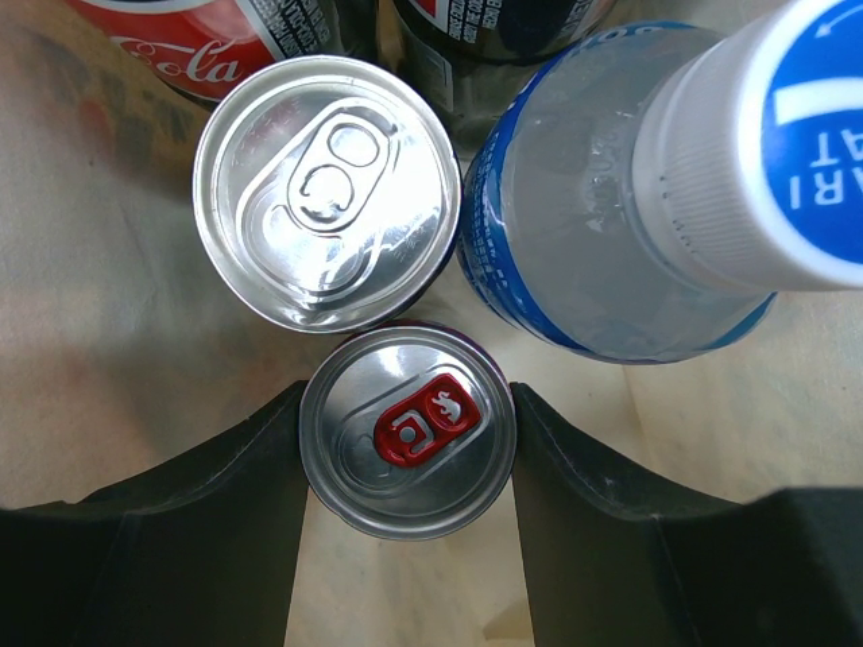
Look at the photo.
forward gap from the jaw tips along the gripper's axis to the silver can at (328, 182) (cm) = 0.9
claw tip to the small bottle at (669, 181) distance (cm) = 10.3
the silver can at (328, 182) L/R of the gripper = left
fingertip-to-small can at (409, 434) distance (cm) = 2.9
